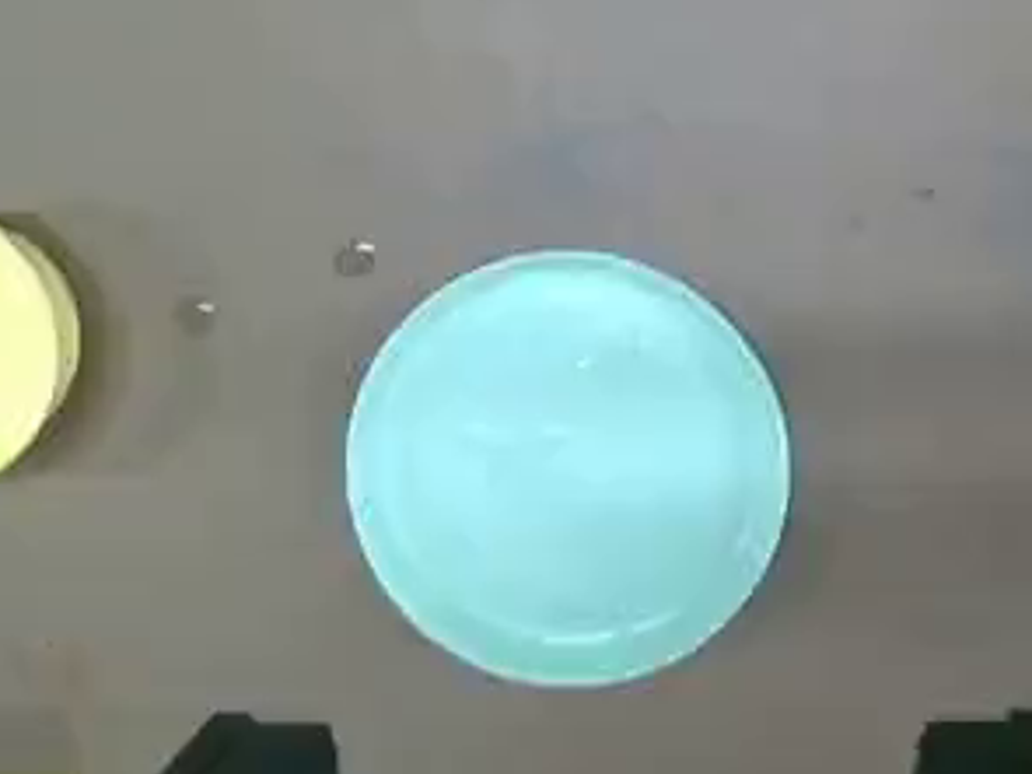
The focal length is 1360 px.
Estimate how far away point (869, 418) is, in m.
0.579
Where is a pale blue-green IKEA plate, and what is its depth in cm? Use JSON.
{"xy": [564, 443], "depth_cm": 57.8}
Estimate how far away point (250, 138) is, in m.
0.567
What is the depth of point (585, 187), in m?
0.569
